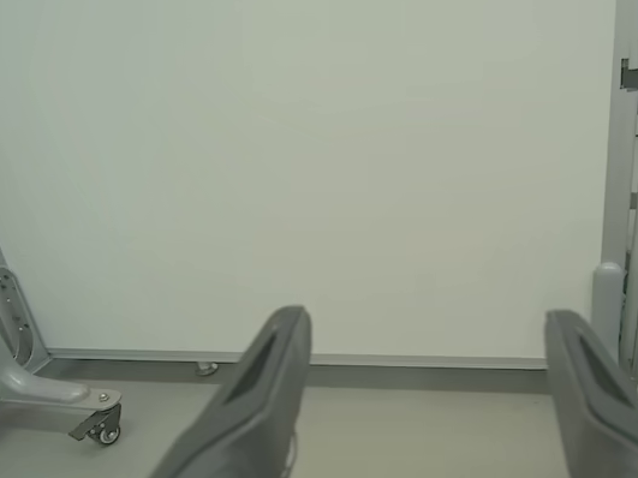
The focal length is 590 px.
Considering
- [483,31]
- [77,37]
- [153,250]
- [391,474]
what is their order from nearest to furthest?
[483,31] < [391,474] < [77,37] < [153,250]

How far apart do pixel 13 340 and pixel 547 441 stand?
87.5 cm

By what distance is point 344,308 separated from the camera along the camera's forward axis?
0.903 meters

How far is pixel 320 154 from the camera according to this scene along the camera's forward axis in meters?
0.822

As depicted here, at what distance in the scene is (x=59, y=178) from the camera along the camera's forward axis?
958mm

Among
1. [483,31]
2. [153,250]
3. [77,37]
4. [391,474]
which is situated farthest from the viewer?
[153,250]

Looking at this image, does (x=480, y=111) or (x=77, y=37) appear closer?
(x=480, y=111)

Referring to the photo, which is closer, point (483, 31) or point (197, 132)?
point (483, 31)

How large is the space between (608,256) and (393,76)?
0.373m

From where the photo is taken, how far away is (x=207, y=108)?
2.778 ft

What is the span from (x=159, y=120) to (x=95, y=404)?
1.449 feet

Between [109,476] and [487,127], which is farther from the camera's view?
[109,476]

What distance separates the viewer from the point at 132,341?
3.433 feet

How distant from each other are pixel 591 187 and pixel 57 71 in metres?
0.751

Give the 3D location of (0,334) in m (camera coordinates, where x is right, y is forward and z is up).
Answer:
(-0.491, 0.976, -0.151)

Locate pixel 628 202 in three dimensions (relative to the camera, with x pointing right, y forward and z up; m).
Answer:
(0.400, 0.720, 0.049)

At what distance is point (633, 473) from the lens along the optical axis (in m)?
0.069

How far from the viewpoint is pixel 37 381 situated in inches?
38.51

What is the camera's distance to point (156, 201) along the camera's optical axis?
3.037 ft

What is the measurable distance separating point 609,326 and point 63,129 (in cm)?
83.4

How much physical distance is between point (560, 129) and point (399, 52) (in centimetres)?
22.4

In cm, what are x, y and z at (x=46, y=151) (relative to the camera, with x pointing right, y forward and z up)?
(-40.3, 94.8, 12.8)

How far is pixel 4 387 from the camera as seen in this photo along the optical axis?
0.977 metres
